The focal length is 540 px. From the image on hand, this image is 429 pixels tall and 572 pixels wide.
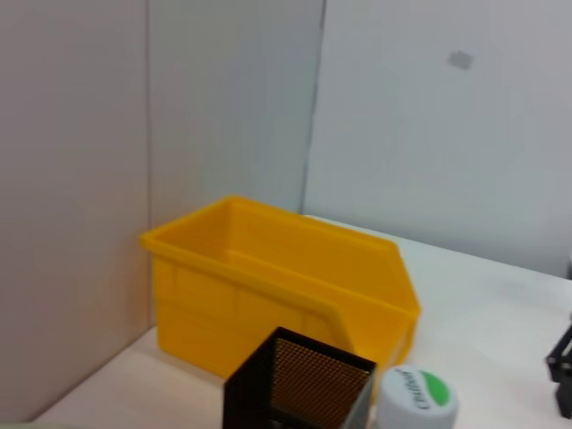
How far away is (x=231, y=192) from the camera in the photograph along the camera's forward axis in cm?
63.7

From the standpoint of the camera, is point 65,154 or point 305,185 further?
point 305,185

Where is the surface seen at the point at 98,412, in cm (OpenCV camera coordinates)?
(-14.3, 15.4, 43.3)

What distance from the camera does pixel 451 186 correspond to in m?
0.79

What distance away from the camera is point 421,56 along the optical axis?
2.445ft

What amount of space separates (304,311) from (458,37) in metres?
0.49

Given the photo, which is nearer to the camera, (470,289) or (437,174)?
(470,289)

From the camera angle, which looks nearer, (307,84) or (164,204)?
(164,204)

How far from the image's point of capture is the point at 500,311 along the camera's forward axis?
63.8 centimetres

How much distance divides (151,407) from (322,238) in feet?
0.69

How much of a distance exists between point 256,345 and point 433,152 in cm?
46.0

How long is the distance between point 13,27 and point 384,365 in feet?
1.14

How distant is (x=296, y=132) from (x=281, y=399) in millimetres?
467

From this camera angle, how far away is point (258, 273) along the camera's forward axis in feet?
1.86

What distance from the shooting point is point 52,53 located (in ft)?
1.17

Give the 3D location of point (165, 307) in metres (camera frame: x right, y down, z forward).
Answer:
(-0.101, 0.081, 0.482)

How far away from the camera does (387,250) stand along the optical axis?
1.624ft

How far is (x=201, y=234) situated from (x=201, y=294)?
87 millimetres

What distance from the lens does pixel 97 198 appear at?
430 millimetres

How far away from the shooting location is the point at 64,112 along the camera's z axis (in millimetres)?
378

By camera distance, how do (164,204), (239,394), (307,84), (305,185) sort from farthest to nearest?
(305,185), (307,84), (164,204), (239,394)

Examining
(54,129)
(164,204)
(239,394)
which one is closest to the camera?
(239,394)

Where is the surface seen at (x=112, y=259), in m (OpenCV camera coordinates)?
(-0.142, 0.036, 0.463)
